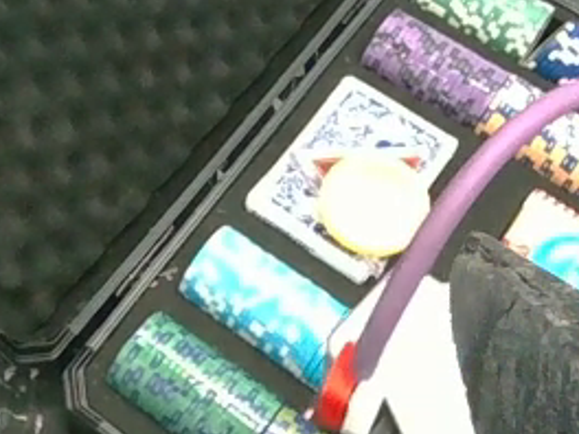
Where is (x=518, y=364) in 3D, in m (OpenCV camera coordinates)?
(0.028, 0.018, 0.119)

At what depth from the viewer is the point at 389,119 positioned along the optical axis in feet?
1.54

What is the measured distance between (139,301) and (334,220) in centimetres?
9.4

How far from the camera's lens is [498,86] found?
0.47 m

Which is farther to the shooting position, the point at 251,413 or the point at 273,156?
the point at 273,156

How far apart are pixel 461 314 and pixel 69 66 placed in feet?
1.06

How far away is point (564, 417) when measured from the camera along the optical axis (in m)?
0.10

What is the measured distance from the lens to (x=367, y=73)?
0.48 metres

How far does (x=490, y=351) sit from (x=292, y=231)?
0.31 metres

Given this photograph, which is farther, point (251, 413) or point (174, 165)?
point (174, 165)

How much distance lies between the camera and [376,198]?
434 millimetres

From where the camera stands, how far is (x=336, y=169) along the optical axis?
43.7cm

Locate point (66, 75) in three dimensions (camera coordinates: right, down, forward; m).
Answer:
(-0.103, -0.065, 0.430)

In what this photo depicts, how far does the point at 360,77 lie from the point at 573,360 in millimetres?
392

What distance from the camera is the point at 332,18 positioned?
49.7 cm

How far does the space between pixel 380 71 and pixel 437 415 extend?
258mm

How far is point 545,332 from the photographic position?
109 millimetres

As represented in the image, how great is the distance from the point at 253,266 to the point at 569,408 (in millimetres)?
324

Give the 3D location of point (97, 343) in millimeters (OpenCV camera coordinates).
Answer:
(-84, 54, 414)

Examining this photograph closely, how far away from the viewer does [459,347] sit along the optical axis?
5.82 inches

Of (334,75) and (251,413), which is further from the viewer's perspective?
(334,75)
